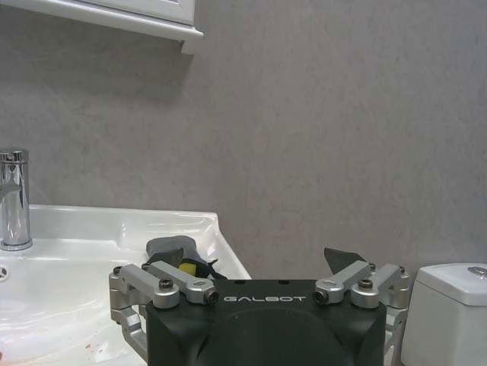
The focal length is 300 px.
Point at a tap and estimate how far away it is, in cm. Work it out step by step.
Location: (13, 200)
Opposite edges: (15, 148), (15, 250)
Span in pixels = 250 - 148 = 102 px
Real span ≈ 19.5 cm
Distance = focal length · real span / span in pixels = 300 · 19.5 / 102 = 57.4 cm
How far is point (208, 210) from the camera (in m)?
0.747
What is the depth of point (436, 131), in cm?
91.0
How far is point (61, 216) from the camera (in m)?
0.633
